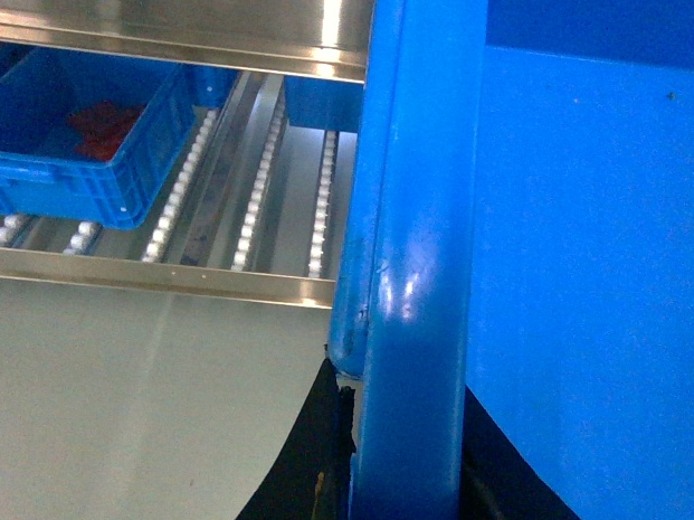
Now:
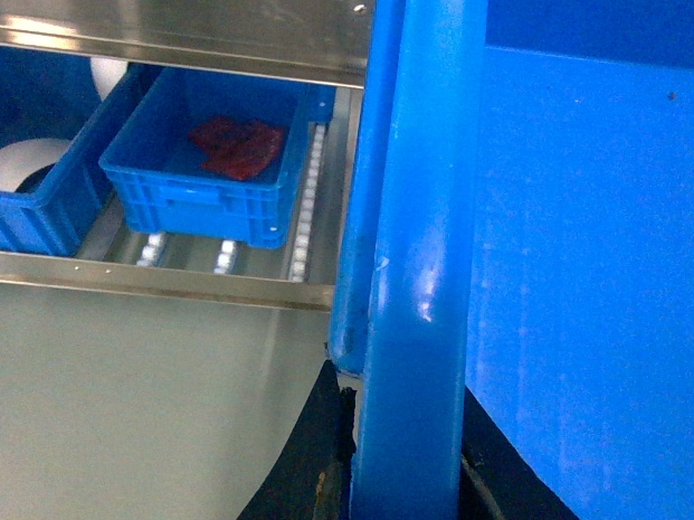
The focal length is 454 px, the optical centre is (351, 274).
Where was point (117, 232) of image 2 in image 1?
out of view
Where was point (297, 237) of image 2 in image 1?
[160, 219]
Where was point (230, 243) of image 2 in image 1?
[87, 224]
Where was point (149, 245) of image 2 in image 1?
[3, 226]
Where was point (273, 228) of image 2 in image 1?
[123, 209]
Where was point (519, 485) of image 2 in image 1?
on the gripper
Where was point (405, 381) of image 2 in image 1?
moved
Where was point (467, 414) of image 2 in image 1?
on the gripper
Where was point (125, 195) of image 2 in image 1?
out of view
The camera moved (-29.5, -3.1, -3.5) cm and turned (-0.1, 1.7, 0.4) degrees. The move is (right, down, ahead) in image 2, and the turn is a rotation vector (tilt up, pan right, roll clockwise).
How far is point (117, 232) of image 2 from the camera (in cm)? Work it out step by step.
In image 1: out of view, so can't triangulate
Depth ≈ 85.6 cm
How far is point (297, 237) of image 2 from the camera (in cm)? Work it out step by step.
In image 1: (160, 219)
Lens distortion: small
Corrected for the turn = (160, 219) rotated by (0.1, -1.7, -0.4) degrees = (144, 219)
Parallax in x = 144 − 297 = -153 px
Pixels from centre = 144 − 351 = -207 px
Depth = (focal length × move right − pixels from centre × move ahead) / parallax = (454 × (-29.5) − (-207) × (-3.5)) / (-153) = (-13393 − 724.5) / (-153) = -14117.5 / (-153) = 92.3 cm
